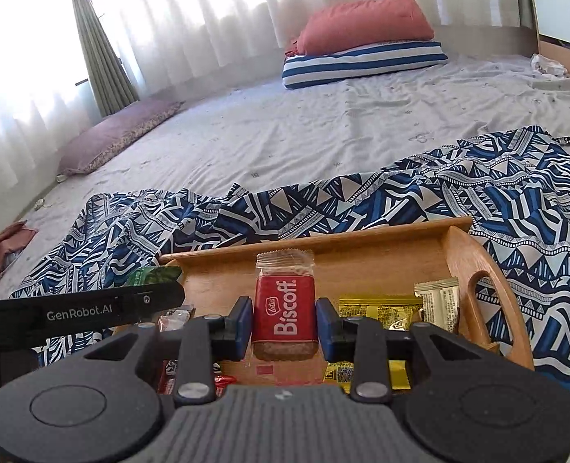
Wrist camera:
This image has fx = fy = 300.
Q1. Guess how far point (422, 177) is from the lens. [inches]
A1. About 14.9 in from the camera.

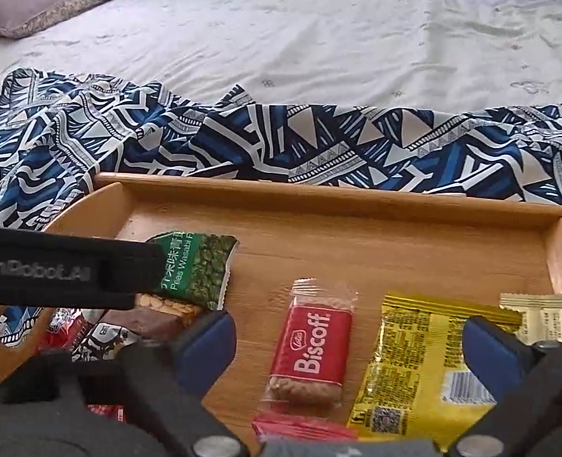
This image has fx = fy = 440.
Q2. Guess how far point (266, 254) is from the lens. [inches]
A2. About 11.2 in from the camera.

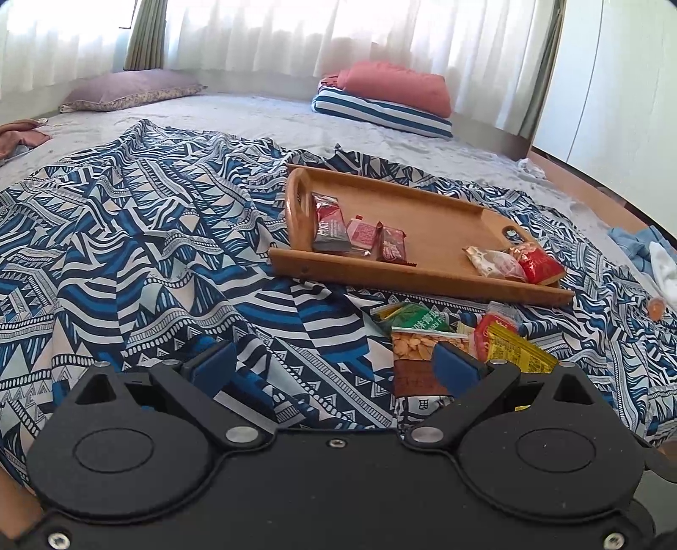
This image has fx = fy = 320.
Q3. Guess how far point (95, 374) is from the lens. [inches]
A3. About 2.8 in from the camera.

